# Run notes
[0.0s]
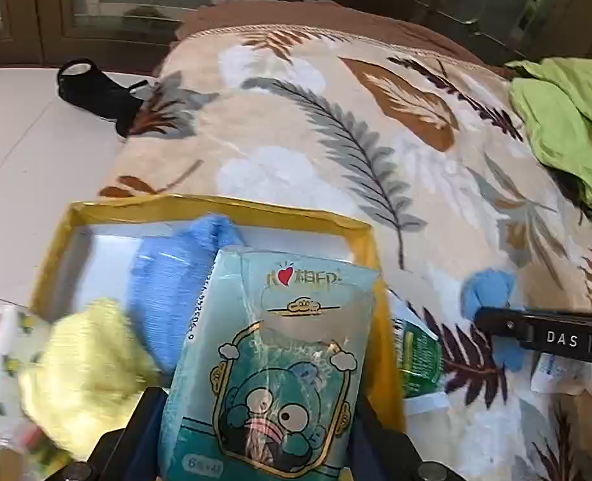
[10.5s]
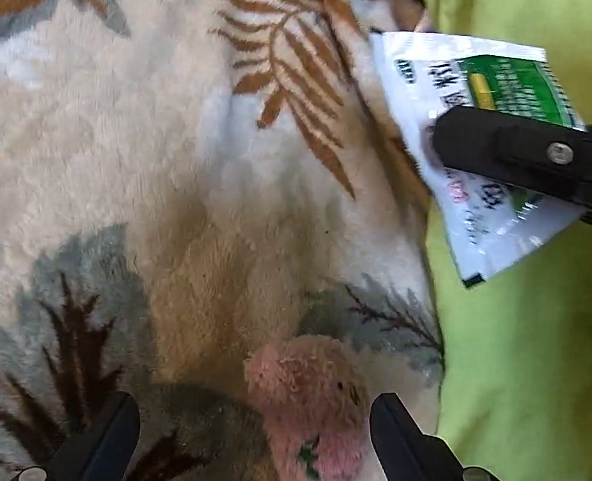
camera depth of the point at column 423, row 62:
4.5 in
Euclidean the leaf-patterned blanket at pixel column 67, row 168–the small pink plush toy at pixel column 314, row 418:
5.2 in
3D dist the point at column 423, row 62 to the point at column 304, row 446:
5.1 in
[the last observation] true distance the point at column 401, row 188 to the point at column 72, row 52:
7.1 in
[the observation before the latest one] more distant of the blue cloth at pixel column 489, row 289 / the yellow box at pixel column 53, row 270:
the blue cloth
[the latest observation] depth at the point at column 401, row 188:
8.1 in
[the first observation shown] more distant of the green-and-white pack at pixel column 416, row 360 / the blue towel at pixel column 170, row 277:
the green-and-white pack
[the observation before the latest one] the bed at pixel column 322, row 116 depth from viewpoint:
14.4 in
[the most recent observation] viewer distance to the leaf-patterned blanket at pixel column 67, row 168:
5.4 in
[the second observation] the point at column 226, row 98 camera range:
7.0 in
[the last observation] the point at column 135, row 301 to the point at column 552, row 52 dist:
8.3 in
